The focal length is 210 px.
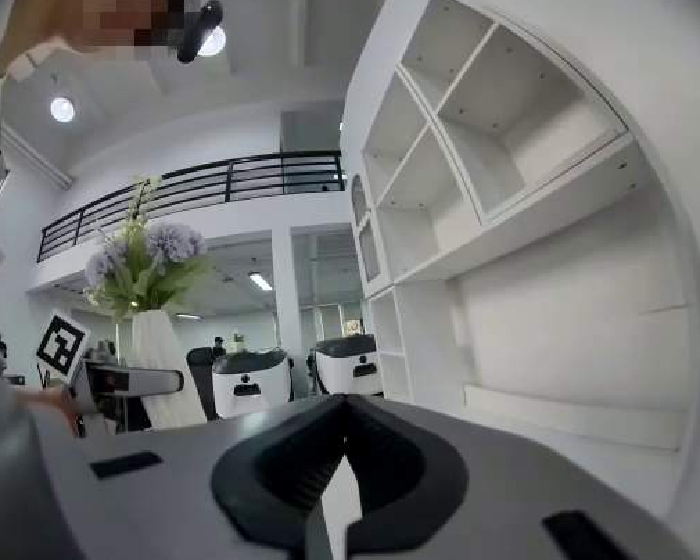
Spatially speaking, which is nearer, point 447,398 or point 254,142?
point 447,398

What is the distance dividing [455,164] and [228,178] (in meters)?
2.918

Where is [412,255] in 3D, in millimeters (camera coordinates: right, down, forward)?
(236, -94, 772)

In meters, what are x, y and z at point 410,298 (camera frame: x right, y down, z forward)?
(0.216, 0.065, 0.720)

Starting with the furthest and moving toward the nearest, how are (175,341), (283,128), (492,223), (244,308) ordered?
1. (244,308)
2. (283,128)
3. (492,223)
4. (175,341)

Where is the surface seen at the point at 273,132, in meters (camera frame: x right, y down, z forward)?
(-1.245, -2.463, 2.985)

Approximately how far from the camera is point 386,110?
2.191 ft

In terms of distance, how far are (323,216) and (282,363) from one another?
1.622 m

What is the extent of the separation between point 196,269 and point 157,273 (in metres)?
0.052

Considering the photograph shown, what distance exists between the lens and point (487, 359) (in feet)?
2.135

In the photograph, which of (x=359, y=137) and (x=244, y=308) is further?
(x=244, y=308)

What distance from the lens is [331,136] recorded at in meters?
3.574

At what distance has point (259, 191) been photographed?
8.205 feet

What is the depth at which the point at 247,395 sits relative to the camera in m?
1.102

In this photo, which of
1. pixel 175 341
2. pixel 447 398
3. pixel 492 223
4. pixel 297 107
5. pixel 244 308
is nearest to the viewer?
pixel 175 341

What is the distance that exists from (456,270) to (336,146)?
4.181 meters

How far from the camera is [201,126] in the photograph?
2.647 meters

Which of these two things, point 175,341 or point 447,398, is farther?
point 447,398

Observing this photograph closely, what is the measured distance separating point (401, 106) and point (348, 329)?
5106 millimetres

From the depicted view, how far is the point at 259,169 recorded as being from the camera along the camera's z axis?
2.531 m

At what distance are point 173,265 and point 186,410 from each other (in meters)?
0.176

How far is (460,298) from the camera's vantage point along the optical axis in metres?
0.790

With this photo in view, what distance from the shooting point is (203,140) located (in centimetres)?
273.3
